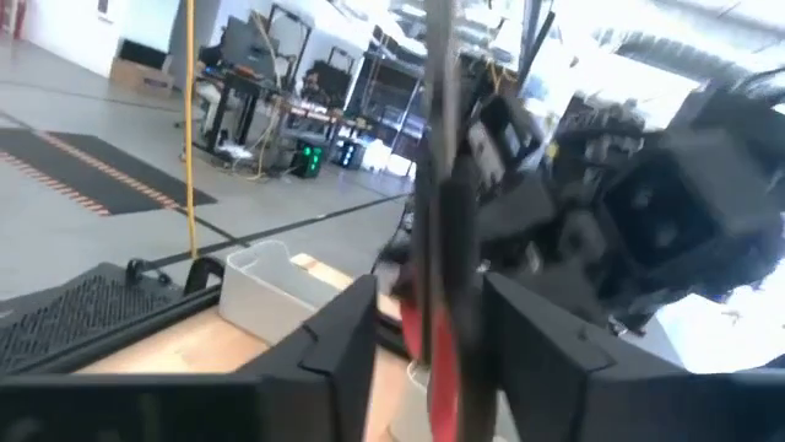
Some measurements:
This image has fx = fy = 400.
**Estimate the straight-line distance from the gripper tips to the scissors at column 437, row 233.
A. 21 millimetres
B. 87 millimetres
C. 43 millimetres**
A

